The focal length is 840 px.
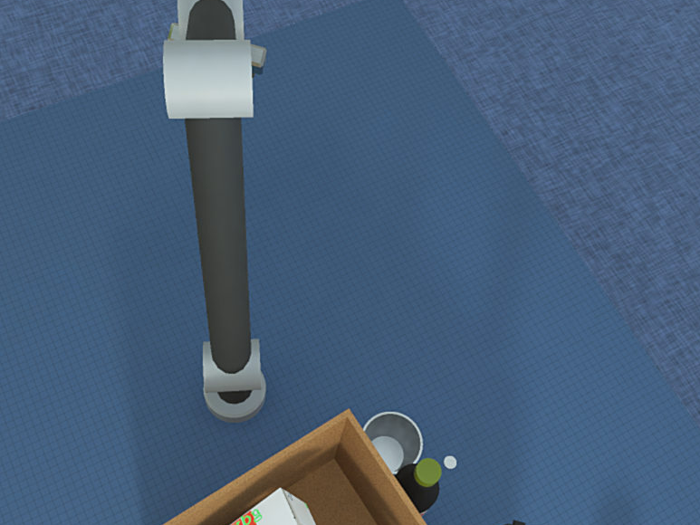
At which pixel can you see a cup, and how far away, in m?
[395,439], 1.221 m

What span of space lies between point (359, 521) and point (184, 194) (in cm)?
59.2

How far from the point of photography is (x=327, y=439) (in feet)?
3.456

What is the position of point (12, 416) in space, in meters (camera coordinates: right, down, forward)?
(-0.480, 0.220, 1.191)

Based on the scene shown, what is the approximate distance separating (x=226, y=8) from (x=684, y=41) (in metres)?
1.912

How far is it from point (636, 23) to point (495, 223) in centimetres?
137.1

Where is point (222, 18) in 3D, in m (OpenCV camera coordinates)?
(-0.132, -0.253, 0.868)

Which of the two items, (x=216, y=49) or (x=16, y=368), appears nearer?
(x=216, y=49)

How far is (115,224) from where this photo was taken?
1341 mm

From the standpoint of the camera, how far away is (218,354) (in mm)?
1058

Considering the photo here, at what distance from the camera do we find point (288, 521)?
0.948m

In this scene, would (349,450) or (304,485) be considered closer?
(349,450)

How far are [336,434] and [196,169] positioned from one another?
16.56 inches

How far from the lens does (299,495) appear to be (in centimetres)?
117.5

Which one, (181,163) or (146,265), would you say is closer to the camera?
(146,265)

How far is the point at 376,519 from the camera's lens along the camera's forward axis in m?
1.153

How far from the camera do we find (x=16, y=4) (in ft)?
7.492

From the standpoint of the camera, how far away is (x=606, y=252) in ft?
6.903
